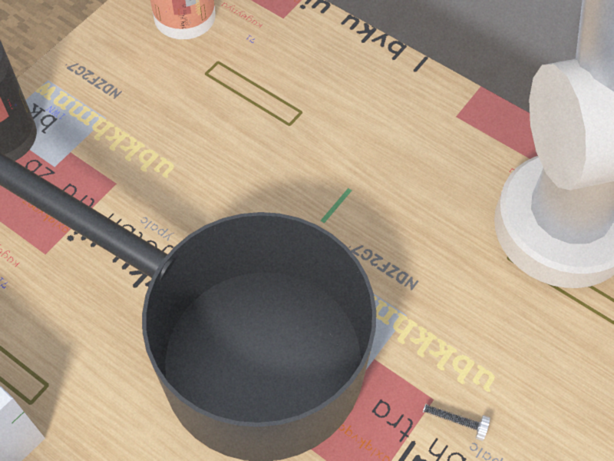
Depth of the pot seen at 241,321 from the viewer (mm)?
About 751 mm.
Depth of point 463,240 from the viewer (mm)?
About 796 mm.
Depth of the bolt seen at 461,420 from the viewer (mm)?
About 702 mm.
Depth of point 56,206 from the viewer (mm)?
About 681 mm.
